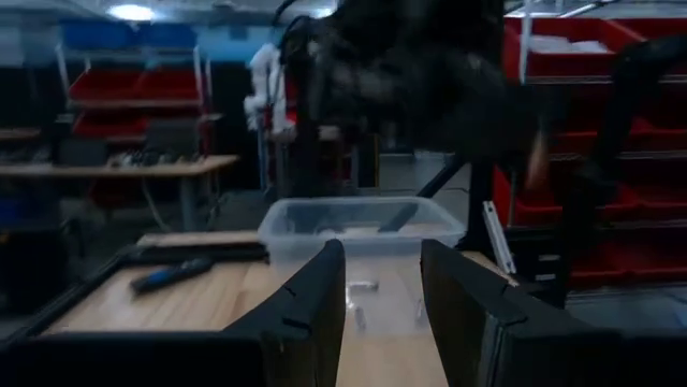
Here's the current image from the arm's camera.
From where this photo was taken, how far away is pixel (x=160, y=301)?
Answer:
About 0.55 meters.
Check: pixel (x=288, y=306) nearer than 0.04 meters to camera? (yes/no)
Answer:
No.
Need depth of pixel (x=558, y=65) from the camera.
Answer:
About 1.45 meters.
